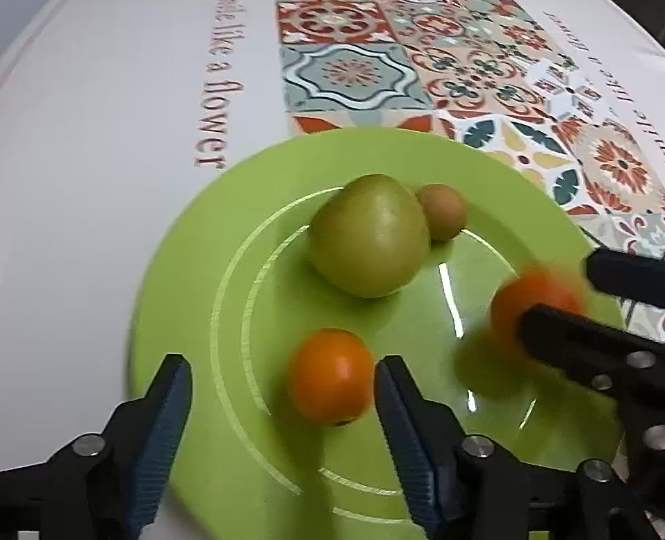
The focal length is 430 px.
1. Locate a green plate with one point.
212,271
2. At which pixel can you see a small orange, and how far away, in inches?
331,377, 5.3 inches
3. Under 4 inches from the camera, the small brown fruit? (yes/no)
no
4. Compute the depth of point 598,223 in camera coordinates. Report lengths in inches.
approximately 9.1 inches
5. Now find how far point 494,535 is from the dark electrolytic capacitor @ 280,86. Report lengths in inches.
not visible
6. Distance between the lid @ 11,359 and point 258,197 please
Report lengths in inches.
no lid in view
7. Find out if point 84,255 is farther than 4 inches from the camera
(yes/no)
yes
